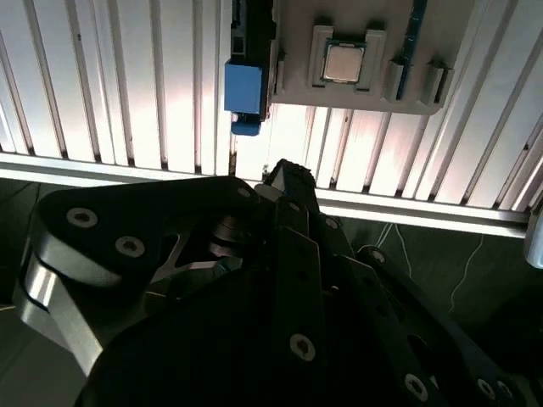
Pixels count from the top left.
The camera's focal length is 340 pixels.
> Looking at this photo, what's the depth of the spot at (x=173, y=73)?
In camera coordinates, the spot at (x=173, y=73) has a depth of 342 mm.
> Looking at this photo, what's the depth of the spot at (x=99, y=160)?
In camera coordinates, the spot at (x=99, y=160) has a depth of 403 mm.
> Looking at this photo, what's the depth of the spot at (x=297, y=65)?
In camera coordinates, the spot at (x=297, y=65) has a depth of 323 mm.
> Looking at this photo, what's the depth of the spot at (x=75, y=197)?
In camera coordinates, the spot at (x=75, y=197) has a depth of 77 mm.
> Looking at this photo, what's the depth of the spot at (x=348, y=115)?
In camera coordinates, the spot at (x=348, y=115) has a depth of 358 mm.
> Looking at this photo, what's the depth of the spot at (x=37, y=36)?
In camera coordinates, the spot at (x=37, y=36) has a depth of 332 mm.
